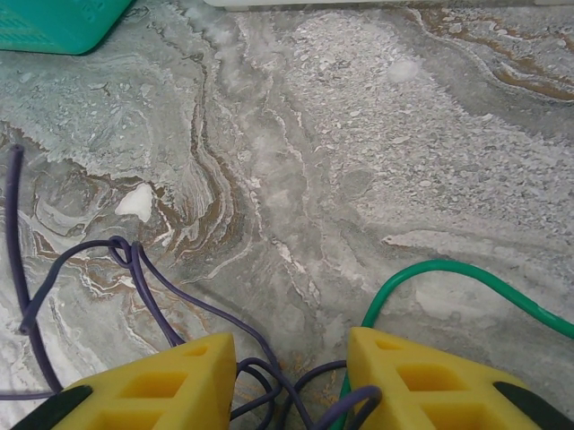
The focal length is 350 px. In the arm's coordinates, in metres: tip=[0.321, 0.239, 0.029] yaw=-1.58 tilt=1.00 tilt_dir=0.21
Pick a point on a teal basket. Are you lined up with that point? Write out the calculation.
Teal basket: pixel (34, 26)
Spot straight below the gripper: (307, 355)
Error right in the image: about -0.150 m
Error up in the image: about 0.188 m
Image right, in the arm's axes = (cos(yaw), sin(yaw)) = (cos(-1.58), sin(-1.58)) = (-0.009, -1.000)
Image up, in the arm's axes = (-sin(yaw), cos(yaw)) = (1.000, -0.009)
Move = error right * image right + error up * image up = -0.150 * (-0.009, -1.000) + 0.188 * (1.000, -0.009) = (0.189, 0.148) m
Goal = tip + move = (0.321, 0.239) + (0.189, 0.148) = (0.510, 0.387) m
Distance to move = sqrt(0.189^2 + 0.148^2) = 0.240 m
Lined up (within 0.02 m)? 0.240 >= 0.02, so no
